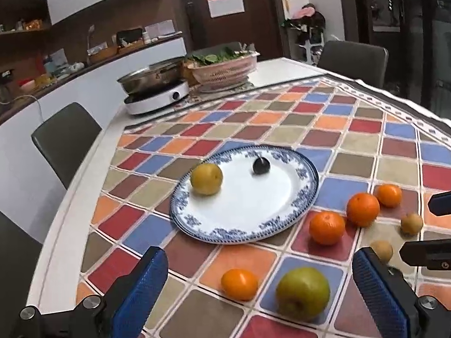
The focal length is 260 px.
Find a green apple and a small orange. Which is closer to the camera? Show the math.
Green apple: pixel (302, 293), depth ≈ 19.0 cm
Small orange: pixel (239, 283), depth ≈ 22.7 cm
Depths: 19.0 < 22.7
Answer: green apple
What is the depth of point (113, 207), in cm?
40.0
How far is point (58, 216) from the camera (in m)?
0.405
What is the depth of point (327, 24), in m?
1.907
